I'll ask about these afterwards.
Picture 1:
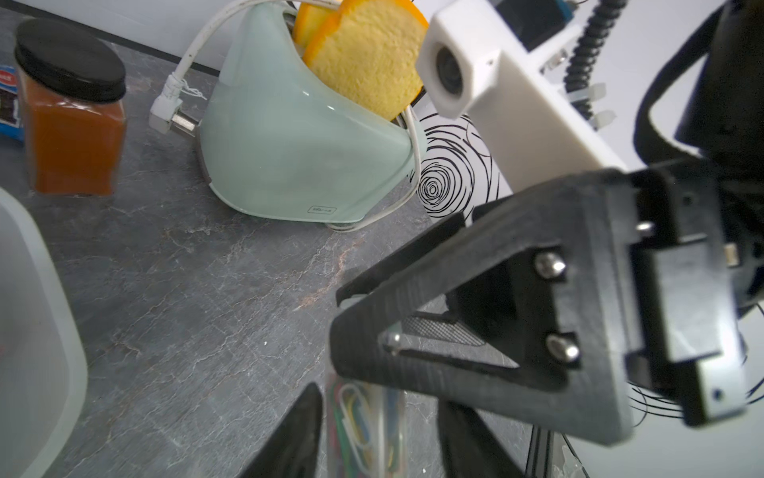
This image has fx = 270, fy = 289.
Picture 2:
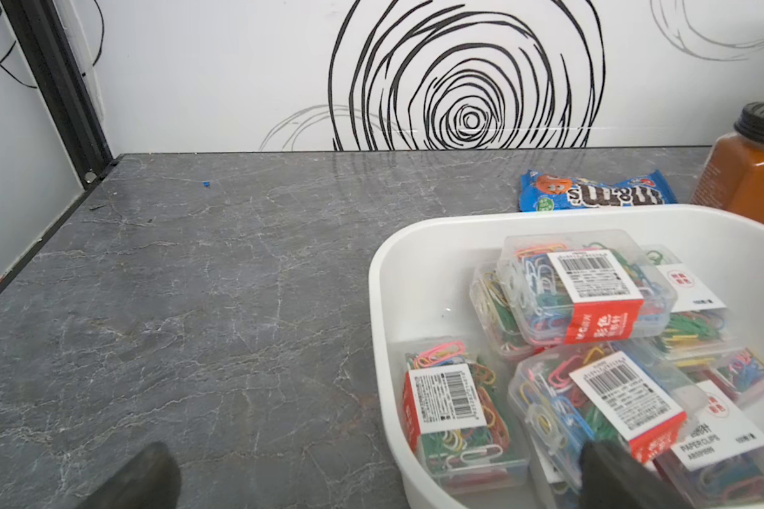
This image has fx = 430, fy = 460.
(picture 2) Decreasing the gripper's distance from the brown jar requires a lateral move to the right.
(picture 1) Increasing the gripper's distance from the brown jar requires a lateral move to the right.
